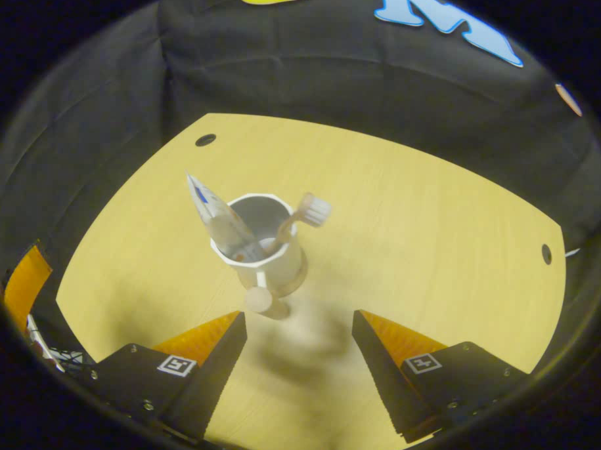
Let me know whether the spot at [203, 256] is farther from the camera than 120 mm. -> yes
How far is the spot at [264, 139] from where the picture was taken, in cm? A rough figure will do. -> I'd say 43 cm.
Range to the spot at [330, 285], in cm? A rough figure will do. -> It's 23 cm away.
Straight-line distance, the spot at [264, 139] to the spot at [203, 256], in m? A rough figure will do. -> Best guess: 0.31 m.
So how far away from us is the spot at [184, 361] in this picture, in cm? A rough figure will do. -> 6 cm, roughly.
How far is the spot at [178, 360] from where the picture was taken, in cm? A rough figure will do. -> Looks like 6 cm.
